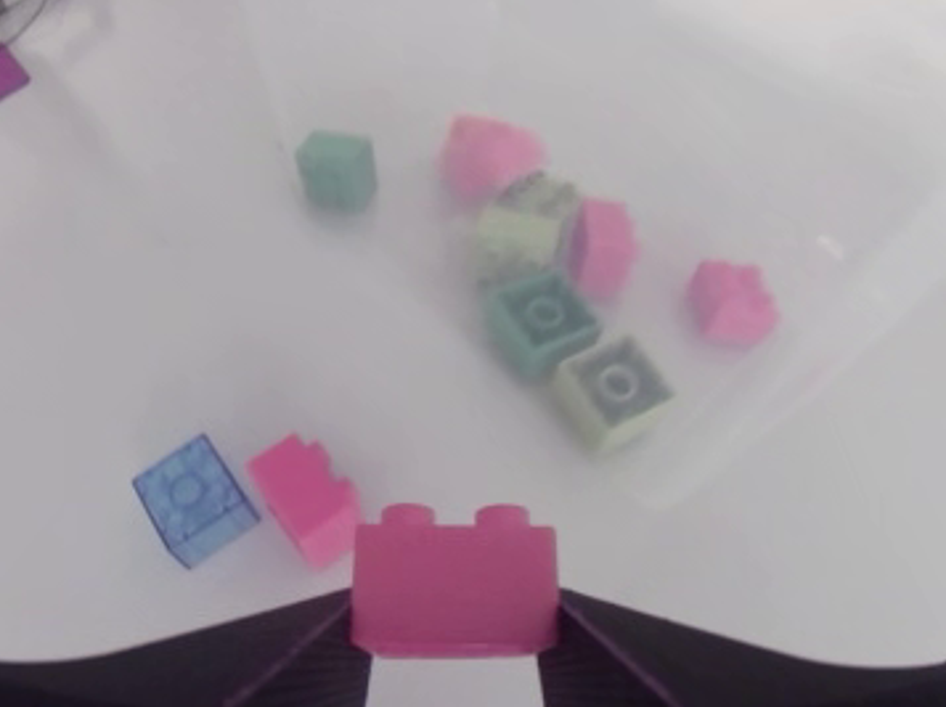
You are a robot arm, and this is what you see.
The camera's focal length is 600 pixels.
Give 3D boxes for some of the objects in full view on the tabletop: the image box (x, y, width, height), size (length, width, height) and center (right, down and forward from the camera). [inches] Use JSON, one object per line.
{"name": "blue toy brick", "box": [132, 437, 128, 130], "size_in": [1.3, 1.2, 0.7], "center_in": [-3.6, 1.9, 7.1]}

